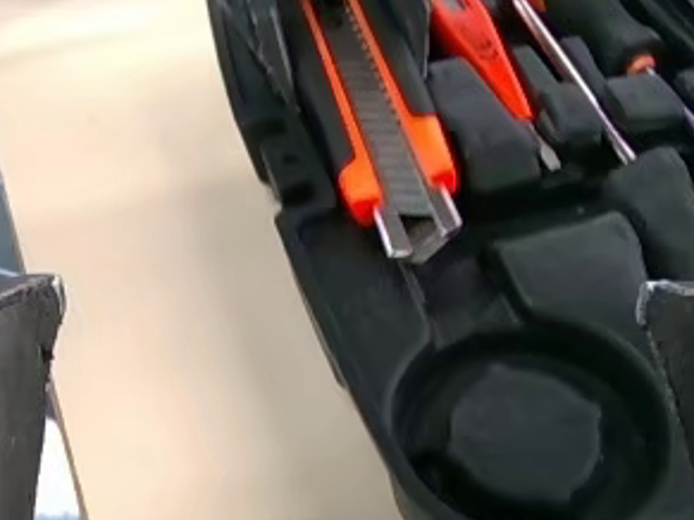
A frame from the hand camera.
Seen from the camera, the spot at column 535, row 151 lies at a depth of 260 mm.
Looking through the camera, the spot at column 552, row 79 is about 279 mm away.
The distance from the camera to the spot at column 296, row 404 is 237 mm.
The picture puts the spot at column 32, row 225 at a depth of 279 mm.
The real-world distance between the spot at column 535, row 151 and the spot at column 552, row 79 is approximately 31 mm.
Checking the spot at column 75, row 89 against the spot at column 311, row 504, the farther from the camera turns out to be the spot at column 75, row 89.
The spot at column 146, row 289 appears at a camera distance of 262 mm.
